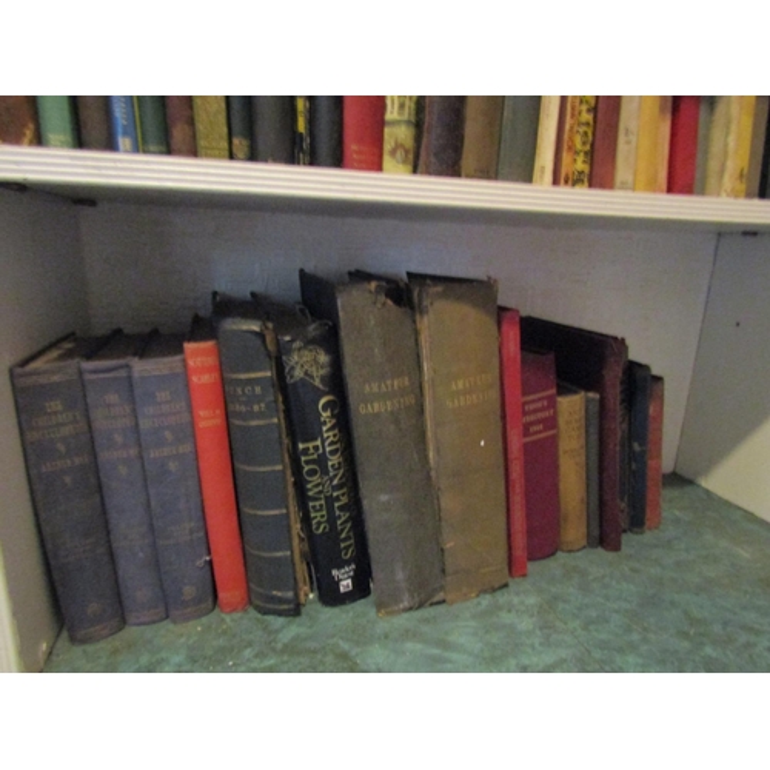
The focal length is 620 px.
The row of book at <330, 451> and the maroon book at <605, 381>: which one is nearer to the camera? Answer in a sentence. Of the maroon book at <605, 381> and the row of book at <330, 451>, the one nearer the lens is the row of book.
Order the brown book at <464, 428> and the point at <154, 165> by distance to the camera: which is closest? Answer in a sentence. For the brown book at <464, 428> versus the point at <154, 165>, closer to the camera is the point at <154, 165>.
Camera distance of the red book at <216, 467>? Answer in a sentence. The photo places the red book at <216, 467> at a depth of 56.3 cm.
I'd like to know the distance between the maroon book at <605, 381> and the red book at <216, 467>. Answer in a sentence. As the crow flies, the maroon book at <605, 381> to the red book at <216, 467> is 40.7 cm.
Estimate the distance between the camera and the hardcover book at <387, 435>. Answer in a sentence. From the viewpoint of this photo, the hardcover book at <387, 435> is 56.0 cm away.
